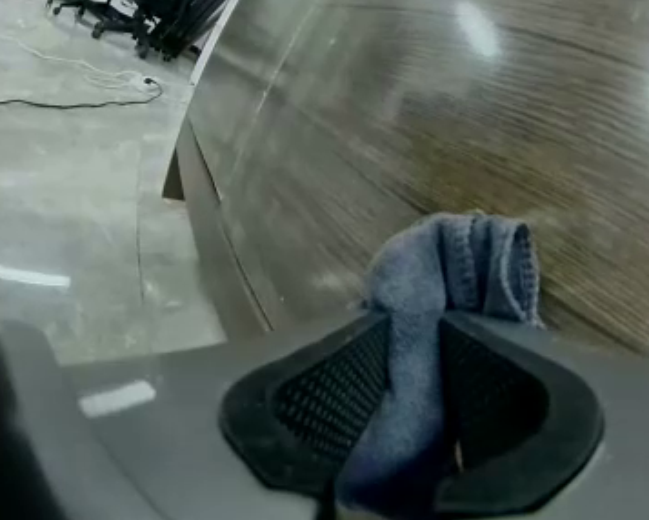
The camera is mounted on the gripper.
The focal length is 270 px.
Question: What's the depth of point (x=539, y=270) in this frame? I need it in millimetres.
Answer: Looks like 80 millimetres.

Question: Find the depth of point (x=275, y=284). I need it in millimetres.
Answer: Point (x=275, y=284) sits about 220 millimetres away.

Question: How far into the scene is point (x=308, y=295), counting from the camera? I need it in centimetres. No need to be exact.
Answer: Estimated at 19 centimetres.

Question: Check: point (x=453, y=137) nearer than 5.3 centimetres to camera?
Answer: no

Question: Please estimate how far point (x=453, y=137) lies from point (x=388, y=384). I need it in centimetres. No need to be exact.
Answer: ~11 centimetres

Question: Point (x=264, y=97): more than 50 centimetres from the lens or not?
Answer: no

